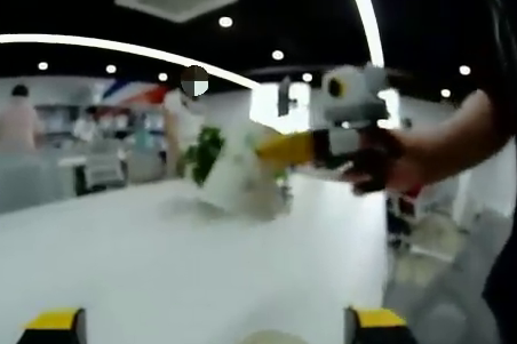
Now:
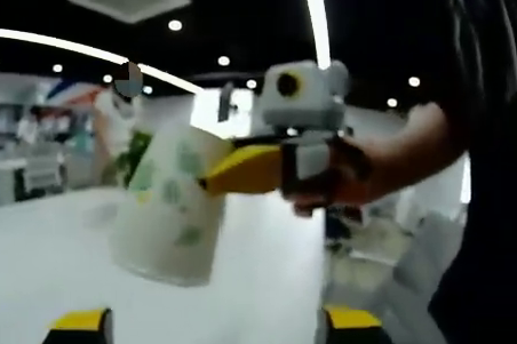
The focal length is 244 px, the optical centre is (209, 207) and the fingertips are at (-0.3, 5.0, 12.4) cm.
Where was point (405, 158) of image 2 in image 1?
[450, 145]
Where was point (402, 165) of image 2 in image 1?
[447, 152]
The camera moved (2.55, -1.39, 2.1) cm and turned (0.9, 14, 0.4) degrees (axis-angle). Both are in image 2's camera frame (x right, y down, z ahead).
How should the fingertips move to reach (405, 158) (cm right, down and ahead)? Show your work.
Same point in image 1: (450, 145)
Lens distortion: too large to triangulate
Estimated depth: about 19.6 cm
Right of the camera: about 21.1 cm
Down from the camera: about -5.3 cm
Offset = (right, down, depth) - fingertips = (21.1, -5.3, 19.6) - (-0.3, 5.0, 12.4) = (21.4, -10.3, 7.2) cm
If I closed now, would that point be between the fingertips? no
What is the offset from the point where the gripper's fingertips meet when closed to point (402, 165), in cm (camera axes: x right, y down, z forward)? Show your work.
Same point in image 1: (447, 152)
Lens distortion: too large to triangulate
Estimated depth: about 19.8 cm
Right of the camera: about 20.6 cm
Down from the camera: about -4.5 cm
Offset = (right, down, depth) - fingertips = (20.6, -4.5, 19.8) - (-0.3, 5.0, 12.4) = (20.9, -9.5, 7.4) cm
If I closed now, would that point be between the fingertips? no
